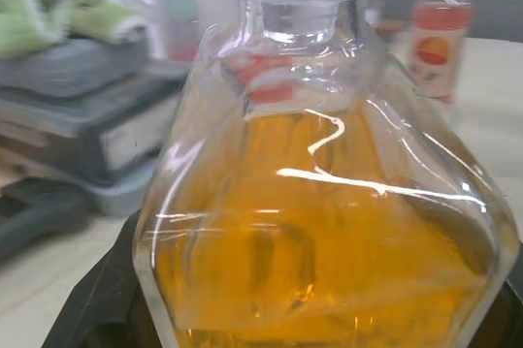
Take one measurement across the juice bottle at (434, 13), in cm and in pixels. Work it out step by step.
True span ≈ 6.6 cm
Edges: (414, 9), (470, 22)
Span in the image = sqrt((470 - 414)^2 + (22 - 9)^2) = 57 px
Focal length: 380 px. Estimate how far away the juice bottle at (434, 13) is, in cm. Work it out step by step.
Distance = focal length * true span / span in the image = 380 * 6.6 / 57 = 44.0 cm
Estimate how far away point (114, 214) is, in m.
0.34
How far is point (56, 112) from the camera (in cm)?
32.8
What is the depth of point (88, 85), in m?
0.35
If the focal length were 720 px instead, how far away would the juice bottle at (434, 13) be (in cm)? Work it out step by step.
Distance = focal length * true span / span in the image = 720 * 6.6 / 57 = 83.4 cm
